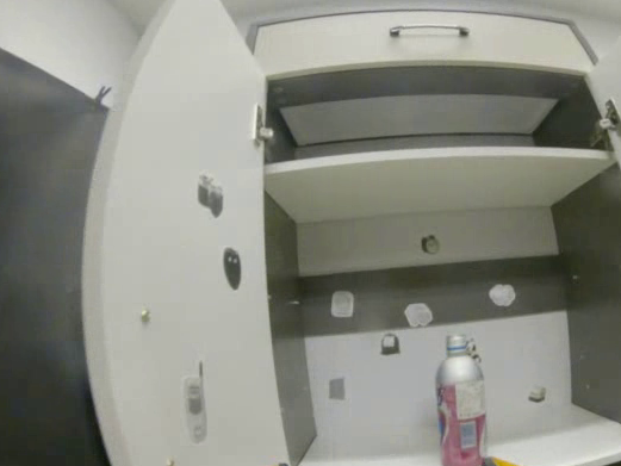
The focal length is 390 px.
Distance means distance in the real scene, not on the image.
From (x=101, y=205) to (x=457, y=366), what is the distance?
15.51 inches

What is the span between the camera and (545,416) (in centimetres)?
47.6

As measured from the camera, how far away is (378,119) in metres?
0.605

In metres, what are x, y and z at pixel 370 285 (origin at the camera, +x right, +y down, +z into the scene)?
(0.099, 0.099, 0.626)

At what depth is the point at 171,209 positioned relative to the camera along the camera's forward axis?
0.232m

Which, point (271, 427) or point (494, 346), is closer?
point (271, 427)

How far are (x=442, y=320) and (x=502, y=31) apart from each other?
534mm

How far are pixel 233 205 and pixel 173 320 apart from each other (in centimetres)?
14.8

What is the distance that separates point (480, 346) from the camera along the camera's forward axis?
0.562 meters

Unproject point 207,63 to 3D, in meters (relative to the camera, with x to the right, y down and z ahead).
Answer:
(-0.095, -0.170, 0.297)

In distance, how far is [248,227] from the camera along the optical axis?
37.0 cm

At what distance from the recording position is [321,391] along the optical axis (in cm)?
59.0

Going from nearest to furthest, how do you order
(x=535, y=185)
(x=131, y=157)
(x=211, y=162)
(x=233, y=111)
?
(x=131, y=157)
(x=211, y=162)
(x=233, y=111)
(x=535, y=185)

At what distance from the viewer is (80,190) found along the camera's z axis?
0.899 metres

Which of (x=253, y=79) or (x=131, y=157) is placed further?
(x=253, y=79)

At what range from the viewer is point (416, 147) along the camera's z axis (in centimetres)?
66.7

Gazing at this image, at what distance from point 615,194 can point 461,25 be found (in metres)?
0.344

